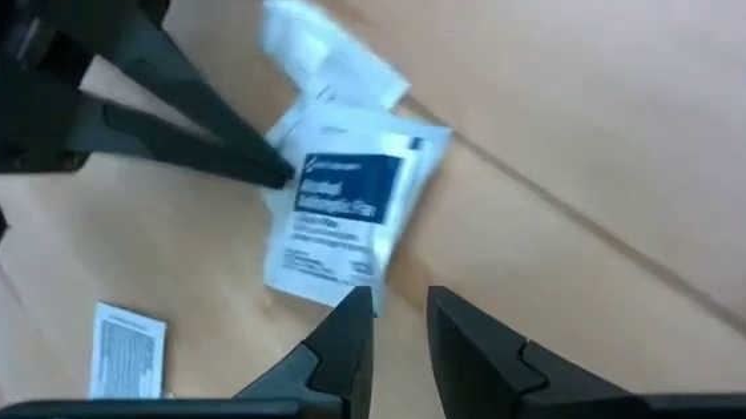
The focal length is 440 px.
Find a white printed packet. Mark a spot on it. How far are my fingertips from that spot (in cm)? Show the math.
Where the fingertips would meet: pixel (409, 310), depth ≈ 10.9 cm
White printed packet: pixel (365, 153), depth ≈ 12.7 cm
Forward = object depth - fingertip depth = 12.7 - 10.9 = 1.8 cm
Right of the fingertips ≈ -1.1 cm
Down from the fingertips ≈ -4.3 cm
Distance = √(forward² + right² + down²) = √(1.8² + (-1.1)² + (-4.3)²) = 4.8 cm
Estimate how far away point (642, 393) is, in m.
0.098
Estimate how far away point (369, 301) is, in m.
0.098
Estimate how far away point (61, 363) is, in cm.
19.3
